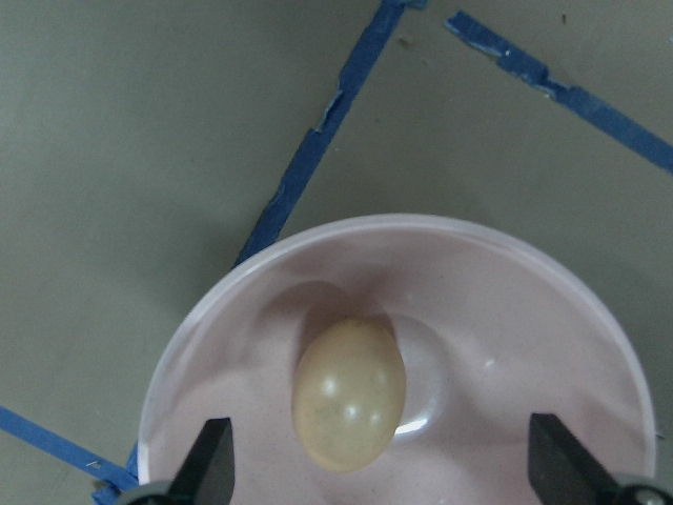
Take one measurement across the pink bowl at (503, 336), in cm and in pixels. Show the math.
Real size ≈ 13.5 cm
Edge pixels: (161, 359), (636, 359)
Apparent size = 636 - 161 = 475 px
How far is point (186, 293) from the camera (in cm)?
20.2
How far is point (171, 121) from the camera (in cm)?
19.2
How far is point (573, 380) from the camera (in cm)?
16.3
